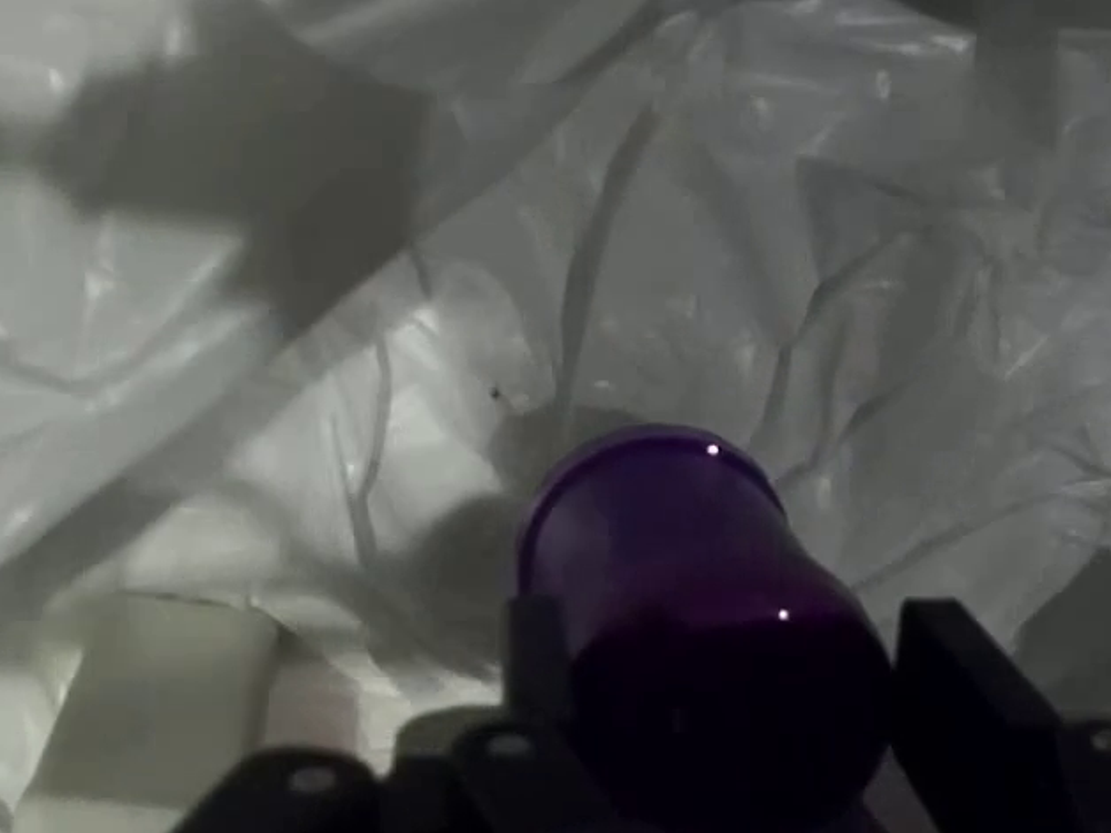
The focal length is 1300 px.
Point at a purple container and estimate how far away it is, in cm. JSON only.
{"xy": [727, 655], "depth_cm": 15.4}
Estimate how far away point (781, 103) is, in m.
0.21
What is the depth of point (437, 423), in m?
0.23
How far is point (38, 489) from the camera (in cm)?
13.9
